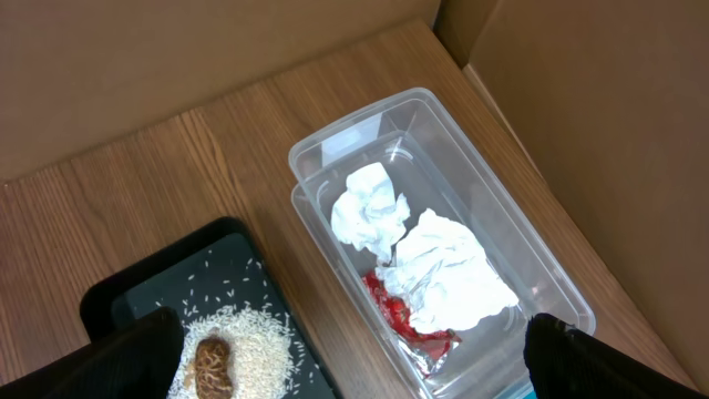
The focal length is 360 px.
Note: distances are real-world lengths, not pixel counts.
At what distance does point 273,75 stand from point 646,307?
1.960ft

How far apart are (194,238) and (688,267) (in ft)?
1.82

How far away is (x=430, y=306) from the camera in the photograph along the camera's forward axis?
416mm

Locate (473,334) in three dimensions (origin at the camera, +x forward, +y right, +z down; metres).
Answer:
(0.435, 0.142, 0.162)

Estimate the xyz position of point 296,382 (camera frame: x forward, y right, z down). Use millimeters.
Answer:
(397, -67, 202)

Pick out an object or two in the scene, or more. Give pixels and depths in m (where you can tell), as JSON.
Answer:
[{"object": "red wrapper", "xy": [404, 321], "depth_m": 0.404}, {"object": "clear tub", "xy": [470, 200]}, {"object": "black tray", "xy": [145, 294], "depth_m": 0.406}]

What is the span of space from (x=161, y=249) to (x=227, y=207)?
0.09 m

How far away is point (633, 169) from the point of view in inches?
15.88

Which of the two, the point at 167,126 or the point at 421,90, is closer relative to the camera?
the point at 421,90

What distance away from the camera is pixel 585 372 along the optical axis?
72 millimetres

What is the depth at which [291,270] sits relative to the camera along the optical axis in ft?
1.43

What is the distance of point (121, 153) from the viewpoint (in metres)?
0.46

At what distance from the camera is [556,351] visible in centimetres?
8.2

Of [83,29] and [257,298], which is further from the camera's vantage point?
[257,298]

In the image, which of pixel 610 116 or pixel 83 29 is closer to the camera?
pixel 83 29

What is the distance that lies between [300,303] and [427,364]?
0.521 feet

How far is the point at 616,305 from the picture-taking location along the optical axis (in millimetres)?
474

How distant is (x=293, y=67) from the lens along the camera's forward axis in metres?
0.53
